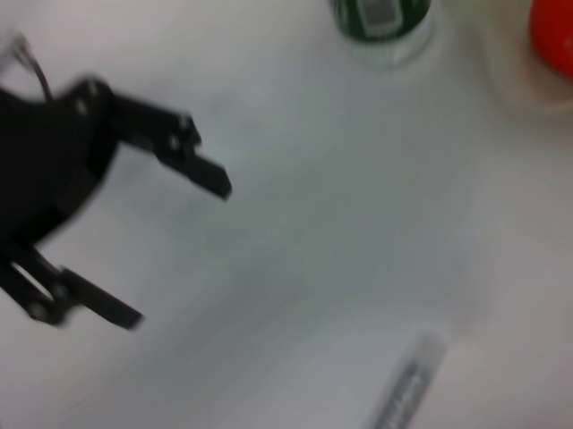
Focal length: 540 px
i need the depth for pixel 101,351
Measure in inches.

13.2 in

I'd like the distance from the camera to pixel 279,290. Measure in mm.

315 mm

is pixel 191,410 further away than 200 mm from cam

yes

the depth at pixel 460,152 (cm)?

31.1 cm

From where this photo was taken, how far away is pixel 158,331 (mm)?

329 mm

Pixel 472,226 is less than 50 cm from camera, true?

yes

